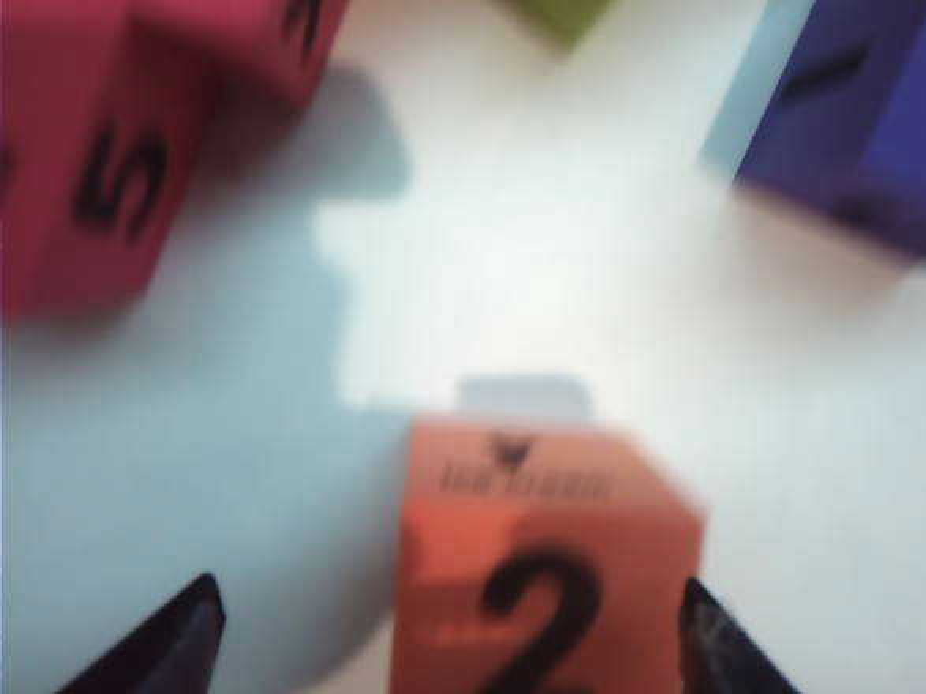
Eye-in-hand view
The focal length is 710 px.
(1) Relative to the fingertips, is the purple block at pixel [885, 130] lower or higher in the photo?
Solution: In the photo, the purple block at pixel [885, 130] appears higher than the fingertips.
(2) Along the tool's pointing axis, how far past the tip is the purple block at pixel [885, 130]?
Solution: 5.0 cm along the approach axis.
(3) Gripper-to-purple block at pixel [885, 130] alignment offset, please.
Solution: Shift 6.7 cm right and 5.0 cm up.
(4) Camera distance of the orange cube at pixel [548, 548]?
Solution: Roughly 11.5 cm from the viewpoint.
